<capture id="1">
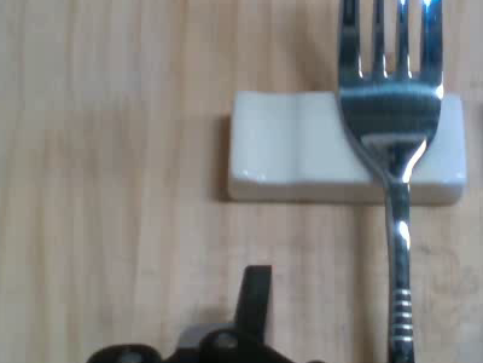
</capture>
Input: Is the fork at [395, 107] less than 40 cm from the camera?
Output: Yes
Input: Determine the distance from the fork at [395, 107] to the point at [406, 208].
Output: 3.1 cm
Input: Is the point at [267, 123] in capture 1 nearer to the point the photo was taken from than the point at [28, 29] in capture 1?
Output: Yes
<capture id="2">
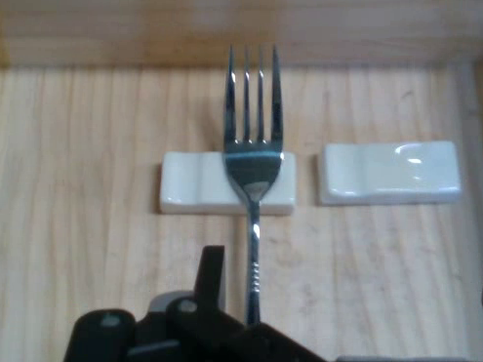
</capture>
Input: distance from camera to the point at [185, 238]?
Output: 32.4 cm
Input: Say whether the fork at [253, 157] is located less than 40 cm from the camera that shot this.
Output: Yes
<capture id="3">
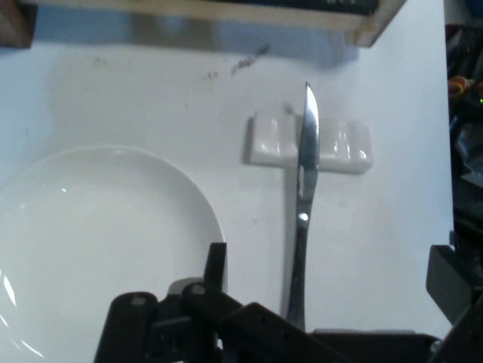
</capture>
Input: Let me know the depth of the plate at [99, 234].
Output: 36.3 cm
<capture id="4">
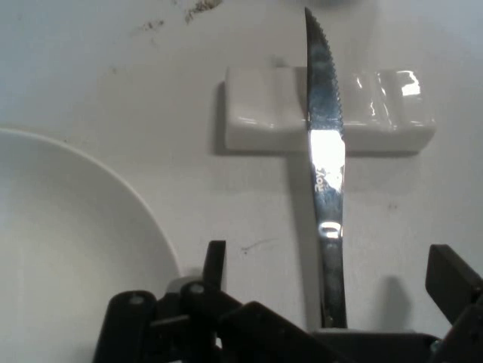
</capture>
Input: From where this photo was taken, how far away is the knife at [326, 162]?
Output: 21.8 cm
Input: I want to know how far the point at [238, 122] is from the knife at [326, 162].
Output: 4.6 cm
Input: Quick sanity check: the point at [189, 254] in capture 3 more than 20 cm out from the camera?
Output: Yes
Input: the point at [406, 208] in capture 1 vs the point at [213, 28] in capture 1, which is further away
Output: The point at [213, 28] in capture 1
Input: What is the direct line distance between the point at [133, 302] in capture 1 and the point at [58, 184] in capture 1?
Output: 4.7 cm
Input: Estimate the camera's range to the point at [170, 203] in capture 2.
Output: 31.6 cm
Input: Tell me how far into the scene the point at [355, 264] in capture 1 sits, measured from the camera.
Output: 22.5 cm
